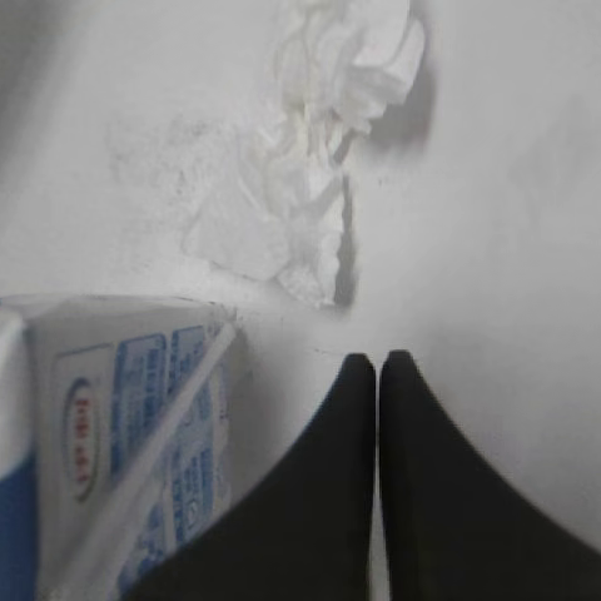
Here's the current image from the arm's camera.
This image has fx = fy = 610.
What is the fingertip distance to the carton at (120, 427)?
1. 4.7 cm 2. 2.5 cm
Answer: 1.
